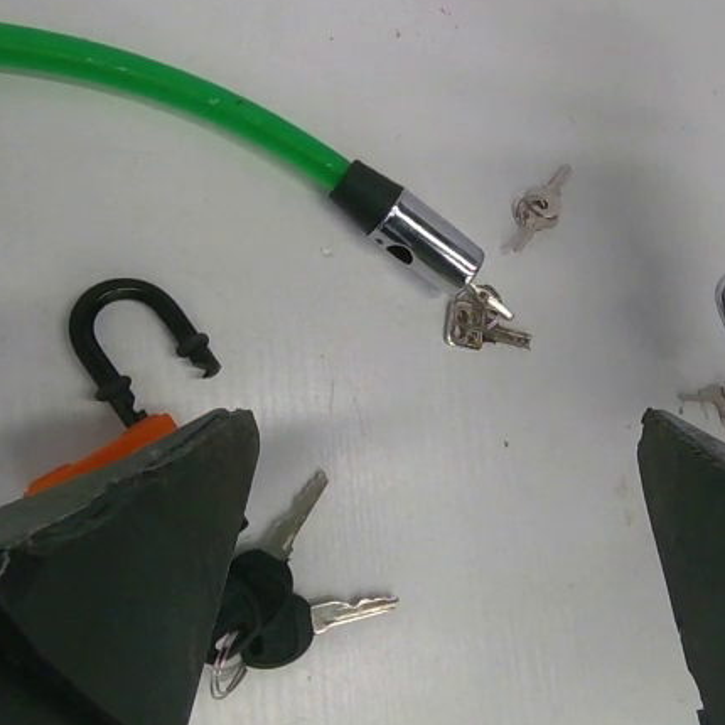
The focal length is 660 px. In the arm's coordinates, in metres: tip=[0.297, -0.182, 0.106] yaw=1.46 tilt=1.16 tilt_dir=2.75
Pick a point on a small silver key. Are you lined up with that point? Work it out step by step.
Small silver key: pixel (537, 211)
Spot straight below the gripper: (308, 442)
Error right in the image ≈ 0.093 m
Error up in the image ≈ 0.100 m
Image right, in the arm's axes = (cos(yaw), sin(yaw)) = (cos(1.46), sin(1.46)) = (0.111, 0.994)
Image up, in the arm's axes = (-sin(yaw), cos(yaw)) = (-0.994, 0.111)
Move = error right · image right + error up · image up = 0.093 · (0.111, 0.994) + 0.100 · (-0.994, 0.111) = (-0.089, 0.104) m
New position = tip + move = (0.297, -0.182) + (-0.089, 0.104) = (0.208, -0.078) m
Length of the move = √((-0.089)² + 0.104²) = 0.137 m
Lined up (within 0.02 m)? 0.137 ≥ 0.02, so no
